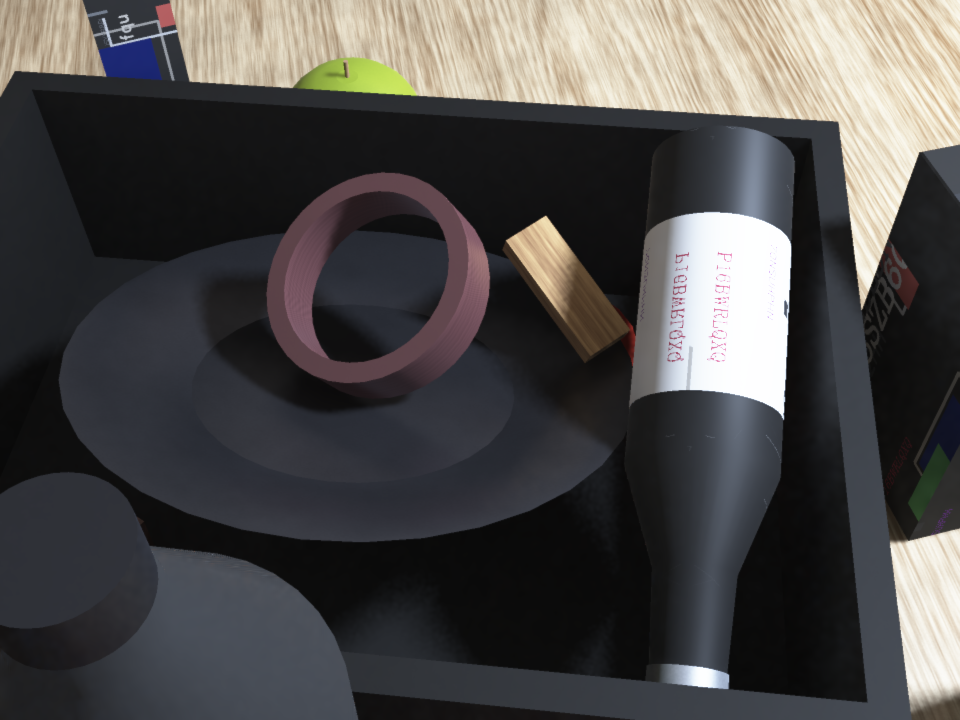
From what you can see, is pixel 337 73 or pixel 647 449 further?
pixel 337 73

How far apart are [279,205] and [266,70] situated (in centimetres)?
19.4

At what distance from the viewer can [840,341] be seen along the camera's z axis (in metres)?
0.474

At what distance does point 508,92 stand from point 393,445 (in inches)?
13.92

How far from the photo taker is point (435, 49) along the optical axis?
791mm

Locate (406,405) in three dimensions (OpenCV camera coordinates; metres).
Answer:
(-0.031, 0.019, 0.504)

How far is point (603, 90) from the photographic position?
76.3 centimetres

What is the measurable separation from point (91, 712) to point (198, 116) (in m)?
0.416

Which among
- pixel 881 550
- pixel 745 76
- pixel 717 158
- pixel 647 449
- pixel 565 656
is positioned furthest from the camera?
pixel 745 76

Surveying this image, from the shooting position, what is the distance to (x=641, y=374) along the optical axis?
466 mm

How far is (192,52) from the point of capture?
79.2 centimetres

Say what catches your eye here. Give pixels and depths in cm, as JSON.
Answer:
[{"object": "block", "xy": [565, 289], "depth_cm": 52.2}, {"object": "bottle", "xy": [708, 383], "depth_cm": 44.5}]

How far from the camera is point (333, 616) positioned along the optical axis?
1.737 feet

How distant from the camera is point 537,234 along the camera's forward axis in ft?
1.731

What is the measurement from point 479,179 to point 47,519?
41.3cm

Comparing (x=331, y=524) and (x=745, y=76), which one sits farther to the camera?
(x=745, y=76)

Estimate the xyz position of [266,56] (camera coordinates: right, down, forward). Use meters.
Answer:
(-0.141, -0.201, 0.788)

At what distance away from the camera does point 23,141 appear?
22.61 inches
